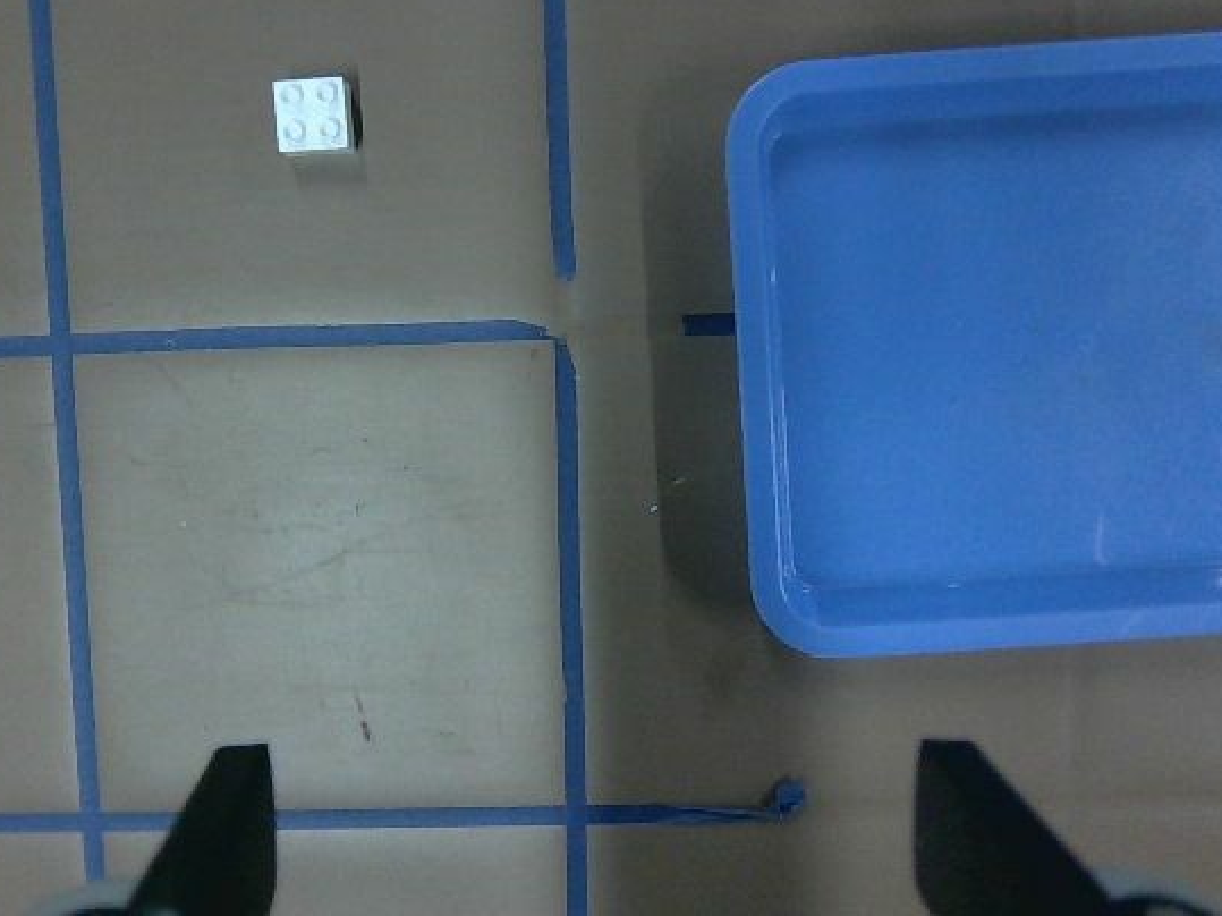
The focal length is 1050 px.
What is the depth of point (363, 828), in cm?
52.4
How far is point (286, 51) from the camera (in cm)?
49.4
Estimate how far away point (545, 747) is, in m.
0.518
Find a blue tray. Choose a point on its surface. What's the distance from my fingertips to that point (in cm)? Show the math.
Where the fingertips would meet: at (599, 753), depth ≈ 16.0 cm
Blue tray: at (989, 236), depth ≈ 49.0 cm
Ahead = object depth − fingertip depth = 49.0 − 16.0 = 33.0 cm
Right of the fingertips ≈ 20.7 cm
Down from the fingertips ≈ -12.2 cm
Distance = √(ahead² + right² + down²) = √(33.0² + 20.7² + (-12.2)²) = 40.8 cm
